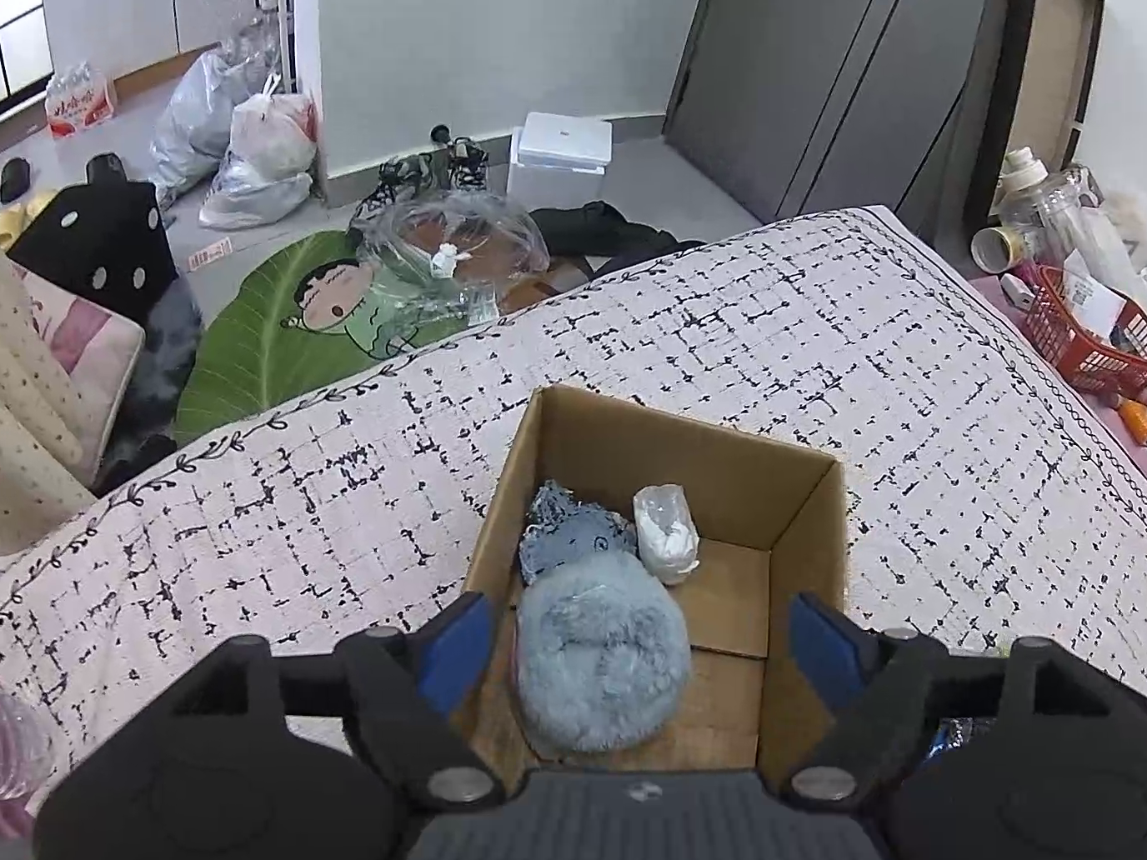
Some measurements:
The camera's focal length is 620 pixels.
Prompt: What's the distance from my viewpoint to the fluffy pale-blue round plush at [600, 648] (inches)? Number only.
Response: 9.4

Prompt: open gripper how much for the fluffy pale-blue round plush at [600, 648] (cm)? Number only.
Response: 7.0

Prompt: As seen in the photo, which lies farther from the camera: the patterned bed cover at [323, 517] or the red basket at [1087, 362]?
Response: red basket

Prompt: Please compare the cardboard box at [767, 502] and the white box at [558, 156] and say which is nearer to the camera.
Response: cardboard box

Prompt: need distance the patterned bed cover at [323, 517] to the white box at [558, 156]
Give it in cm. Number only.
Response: 100.2

